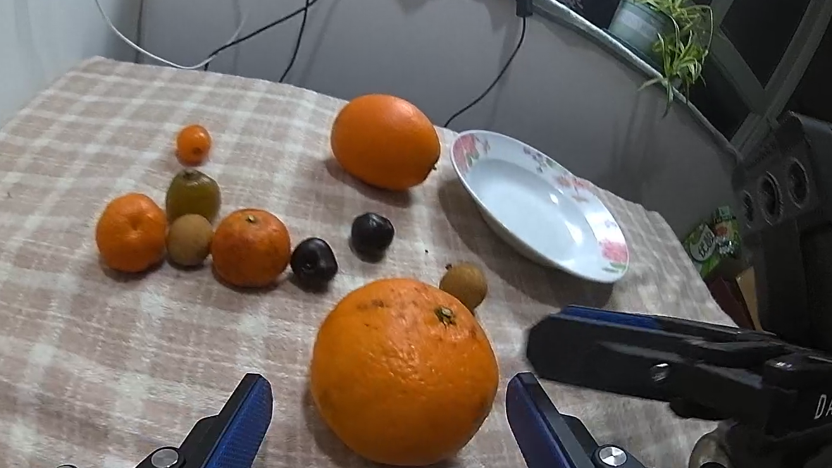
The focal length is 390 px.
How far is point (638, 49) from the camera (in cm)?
49.1
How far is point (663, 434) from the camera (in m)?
0.21
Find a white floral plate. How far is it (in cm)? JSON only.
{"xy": [541, 208], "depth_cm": 33.5}
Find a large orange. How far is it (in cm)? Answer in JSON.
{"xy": [403, 365], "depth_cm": 11.7}
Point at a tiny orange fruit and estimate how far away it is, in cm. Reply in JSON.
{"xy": [248, 248], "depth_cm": 16.6}
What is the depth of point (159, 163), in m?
0.21
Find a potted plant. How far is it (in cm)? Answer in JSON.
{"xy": [660, 19], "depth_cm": 43.6}
